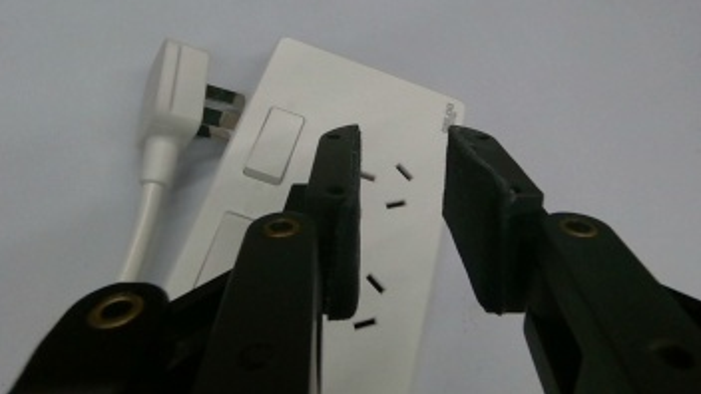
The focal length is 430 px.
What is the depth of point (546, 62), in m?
0.240
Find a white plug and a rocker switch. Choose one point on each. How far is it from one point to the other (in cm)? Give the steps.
White plug: at (172, 88), depth ≈ 15.2 cm
Rocker switch: at (275, 142), depth ≈ 16.2 cm
Gap across the image ≈ 3.9 cm
Depth gap = 16.2 − 15.2 = 1.0 cm
Distance = √(gap across the image² + depth gap²) = √(3.9² + 1.0²) = 4.0 cm
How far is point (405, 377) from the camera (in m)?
0.142
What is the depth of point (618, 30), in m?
0.262
